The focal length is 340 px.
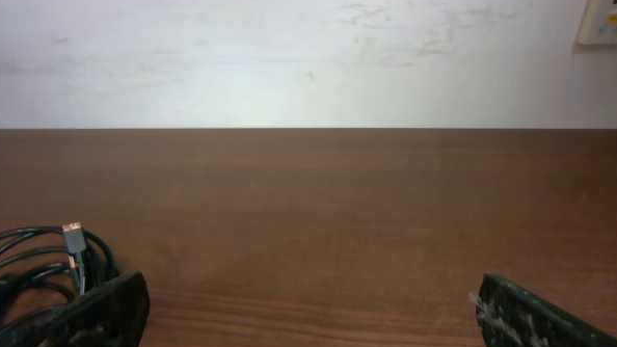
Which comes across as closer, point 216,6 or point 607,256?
point 607,256

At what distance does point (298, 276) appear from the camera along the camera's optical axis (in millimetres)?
322

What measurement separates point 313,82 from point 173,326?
1.431 feet

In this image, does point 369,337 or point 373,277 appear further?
point 373,277

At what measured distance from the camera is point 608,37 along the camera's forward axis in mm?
491

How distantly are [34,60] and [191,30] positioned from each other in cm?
32.3

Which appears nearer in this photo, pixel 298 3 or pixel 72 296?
pixel 72 296

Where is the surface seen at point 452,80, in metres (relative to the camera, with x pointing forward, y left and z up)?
(0.557, -0.241, 0.155)

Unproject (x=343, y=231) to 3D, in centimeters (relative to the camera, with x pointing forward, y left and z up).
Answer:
(37.5, -3.9, -6.4)

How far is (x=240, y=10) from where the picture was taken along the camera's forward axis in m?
0.545

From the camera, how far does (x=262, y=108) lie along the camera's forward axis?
0.624 m

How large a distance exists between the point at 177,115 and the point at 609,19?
72.0cm

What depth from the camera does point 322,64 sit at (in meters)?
0.571

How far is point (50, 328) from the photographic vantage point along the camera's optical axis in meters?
0.063

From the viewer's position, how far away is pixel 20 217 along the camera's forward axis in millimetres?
436

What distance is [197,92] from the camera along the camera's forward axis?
0.625m

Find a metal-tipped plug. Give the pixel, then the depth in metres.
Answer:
(73,235), 0.288 metres

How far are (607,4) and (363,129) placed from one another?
391 millimetres
